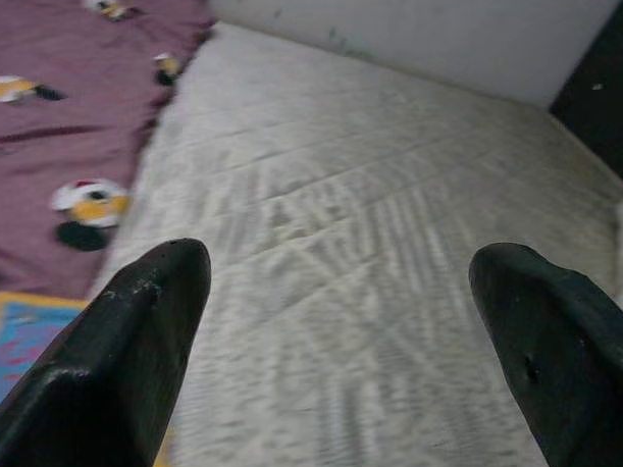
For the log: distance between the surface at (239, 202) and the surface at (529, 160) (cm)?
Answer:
Just about 83.4 cm.
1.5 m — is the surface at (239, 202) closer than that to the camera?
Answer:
yes
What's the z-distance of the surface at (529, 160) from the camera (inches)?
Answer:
Somewhere near 42.8 in.
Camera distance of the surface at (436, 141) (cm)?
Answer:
It's 101.8 cm away.
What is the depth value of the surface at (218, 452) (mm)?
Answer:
368 mm.
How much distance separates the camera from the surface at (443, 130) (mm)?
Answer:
1081 mm.
